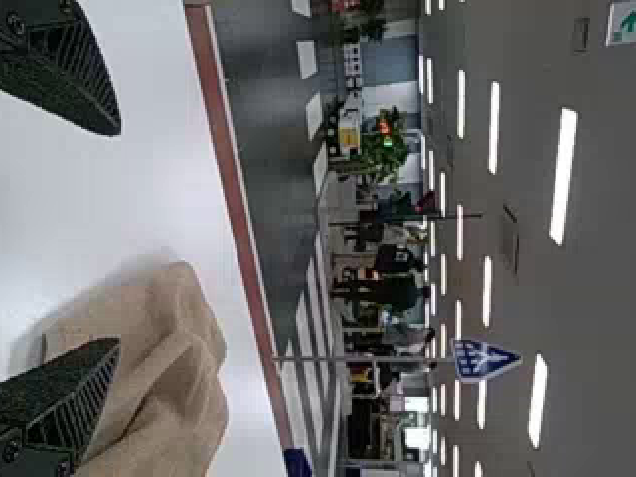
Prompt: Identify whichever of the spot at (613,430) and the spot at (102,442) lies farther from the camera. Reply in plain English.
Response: That's the spot at (613,430).

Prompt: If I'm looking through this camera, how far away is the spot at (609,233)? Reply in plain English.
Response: About 11.2ft from the camera.

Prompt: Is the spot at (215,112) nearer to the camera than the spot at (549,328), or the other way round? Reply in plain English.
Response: the spot at (215,112)

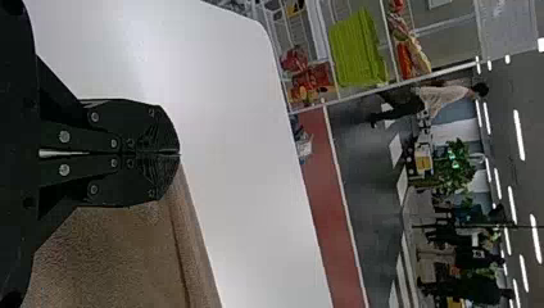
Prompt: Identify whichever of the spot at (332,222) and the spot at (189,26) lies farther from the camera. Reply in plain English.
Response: That's the spot at (332,222).

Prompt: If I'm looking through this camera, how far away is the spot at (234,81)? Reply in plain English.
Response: About 1.3ft from the camera.

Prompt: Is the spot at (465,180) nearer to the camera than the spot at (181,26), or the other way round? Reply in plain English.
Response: the spot at (181,26)

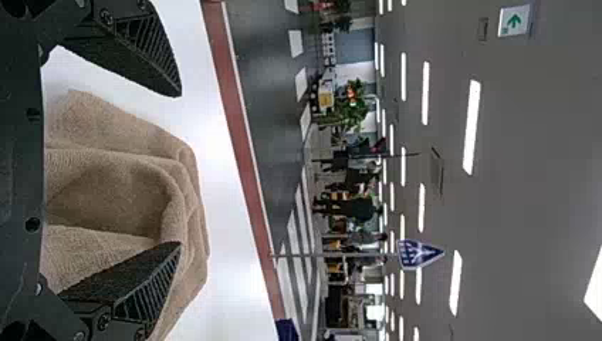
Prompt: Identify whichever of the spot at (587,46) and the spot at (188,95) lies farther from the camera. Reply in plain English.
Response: That's the spot at (587,46).

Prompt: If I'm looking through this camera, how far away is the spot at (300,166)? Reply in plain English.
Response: About 20.7ft from the camera.

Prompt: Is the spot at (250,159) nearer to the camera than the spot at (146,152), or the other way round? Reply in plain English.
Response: the spot at (146,152)

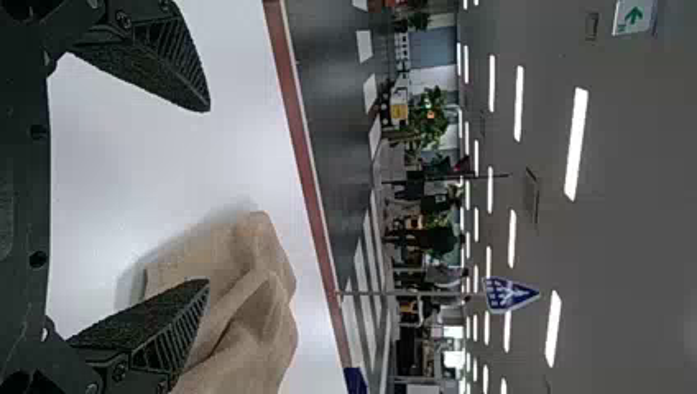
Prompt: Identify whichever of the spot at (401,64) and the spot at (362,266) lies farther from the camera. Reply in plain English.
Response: That's the spot at (401,64).

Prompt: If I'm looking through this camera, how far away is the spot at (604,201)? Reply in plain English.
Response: About 11.2ft from the camera.

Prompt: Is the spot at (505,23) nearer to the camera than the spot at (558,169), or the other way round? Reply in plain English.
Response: the spot at (558,169)

